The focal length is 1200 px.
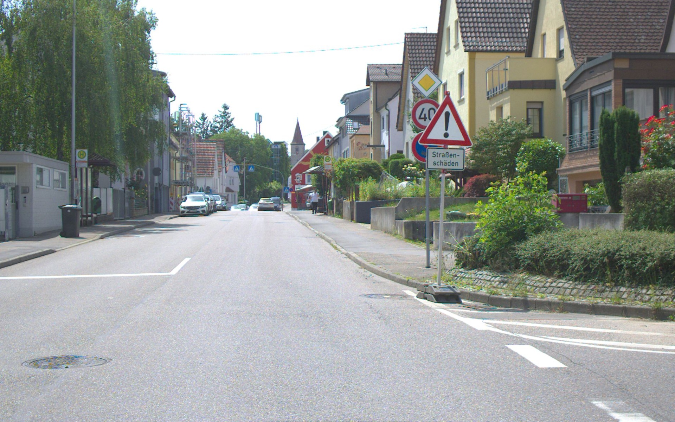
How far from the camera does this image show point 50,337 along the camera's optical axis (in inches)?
488

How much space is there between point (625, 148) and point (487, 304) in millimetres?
7483

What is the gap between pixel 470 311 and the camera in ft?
51.3

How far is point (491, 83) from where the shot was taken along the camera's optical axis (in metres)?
57.3

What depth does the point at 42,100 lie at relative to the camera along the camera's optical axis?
4874 cm

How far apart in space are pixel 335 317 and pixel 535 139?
31.6m

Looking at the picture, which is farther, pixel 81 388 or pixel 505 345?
pixel 505 345

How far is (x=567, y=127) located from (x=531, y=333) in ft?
109

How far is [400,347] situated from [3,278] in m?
11.8

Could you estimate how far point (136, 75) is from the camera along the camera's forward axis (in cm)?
5237

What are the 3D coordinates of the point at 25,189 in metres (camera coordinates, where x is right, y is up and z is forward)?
(-10.34, 0.56, 40.14)

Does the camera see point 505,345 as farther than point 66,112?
No

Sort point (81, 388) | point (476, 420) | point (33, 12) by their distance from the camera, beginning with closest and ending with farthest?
point (476, 420) < point (81, 388) < point (33, 12)

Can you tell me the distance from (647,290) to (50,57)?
128 ft

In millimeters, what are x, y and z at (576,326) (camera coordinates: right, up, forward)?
(2752, -1353, 13733)

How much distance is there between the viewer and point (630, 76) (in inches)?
1257

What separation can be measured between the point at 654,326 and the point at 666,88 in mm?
19586

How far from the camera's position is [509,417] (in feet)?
26.5

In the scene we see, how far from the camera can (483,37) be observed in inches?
2270

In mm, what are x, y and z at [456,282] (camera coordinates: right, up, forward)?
(1858, -1157, 18410)

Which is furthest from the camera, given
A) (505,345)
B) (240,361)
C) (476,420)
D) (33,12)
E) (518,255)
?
(33,12)

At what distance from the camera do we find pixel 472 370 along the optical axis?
10.1 meters

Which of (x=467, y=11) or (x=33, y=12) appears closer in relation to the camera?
(x=33, y=12)
